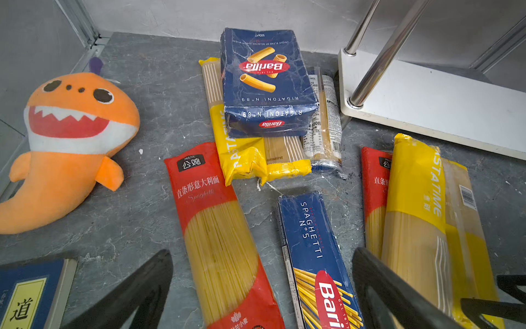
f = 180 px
Should a stitched panorama frame go on the left or right edge to reveal more space on the side of the gripper opposite the orange shark plush?
Answer: right
To centre the orange shark plush in the photo, should the camera be panned left or right?
Answer: left
